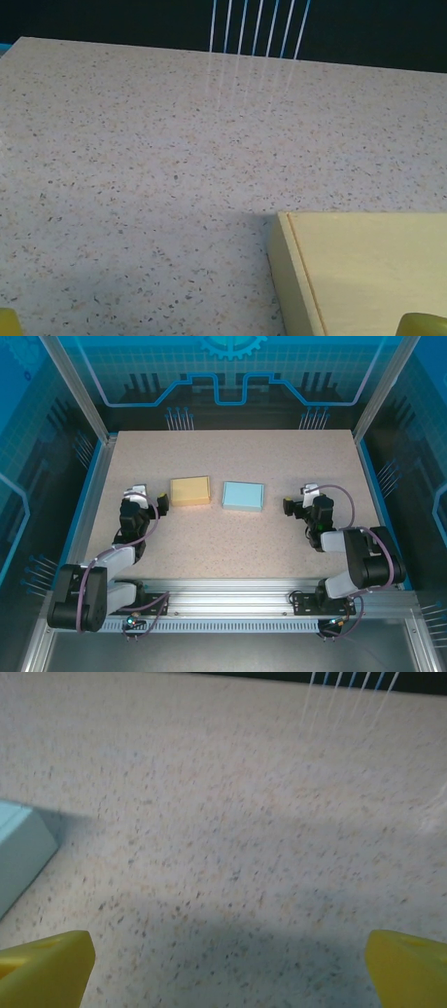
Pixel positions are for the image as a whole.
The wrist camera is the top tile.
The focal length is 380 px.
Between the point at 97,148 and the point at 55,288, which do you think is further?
the point at 97,148

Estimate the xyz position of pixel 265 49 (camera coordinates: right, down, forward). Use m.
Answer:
(0.054, -0.152, 0.501)

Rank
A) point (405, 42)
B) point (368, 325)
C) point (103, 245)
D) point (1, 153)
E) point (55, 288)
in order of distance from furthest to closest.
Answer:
point (405, 42) > point (1, 153) > point (103, 245) > point (55, 288) > point (368, 325)

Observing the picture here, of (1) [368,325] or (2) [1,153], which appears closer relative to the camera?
(1) [368,325]

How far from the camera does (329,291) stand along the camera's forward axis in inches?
7.73

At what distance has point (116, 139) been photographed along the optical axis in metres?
0.341

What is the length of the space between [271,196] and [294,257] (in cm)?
9.8

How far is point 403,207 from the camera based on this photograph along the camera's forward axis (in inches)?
12.35

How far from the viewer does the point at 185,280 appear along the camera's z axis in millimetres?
238

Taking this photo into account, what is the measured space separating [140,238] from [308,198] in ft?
0.453

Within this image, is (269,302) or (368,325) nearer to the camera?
(368,325)

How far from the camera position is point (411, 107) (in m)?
0.442

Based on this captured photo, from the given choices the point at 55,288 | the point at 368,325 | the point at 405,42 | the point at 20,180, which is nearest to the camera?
the point at 368,325

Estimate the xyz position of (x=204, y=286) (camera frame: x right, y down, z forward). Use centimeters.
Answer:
(-1.2, 7.5, 23.6)

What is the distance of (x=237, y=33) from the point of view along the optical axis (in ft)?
1.600

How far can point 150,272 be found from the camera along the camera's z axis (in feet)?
0.785

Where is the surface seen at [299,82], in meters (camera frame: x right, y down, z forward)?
(0.090, -0.101, 0.462)

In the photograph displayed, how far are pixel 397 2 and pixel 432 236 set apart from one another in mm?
340

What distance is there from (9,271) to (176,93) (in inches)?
9.88

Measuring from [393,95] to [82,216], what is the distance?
0.378 m

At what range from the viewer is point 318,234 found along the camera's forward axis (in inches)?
8.92

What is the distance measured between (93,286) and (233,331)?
0.294 ft

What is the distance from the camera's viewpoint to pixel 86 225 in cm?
26.2
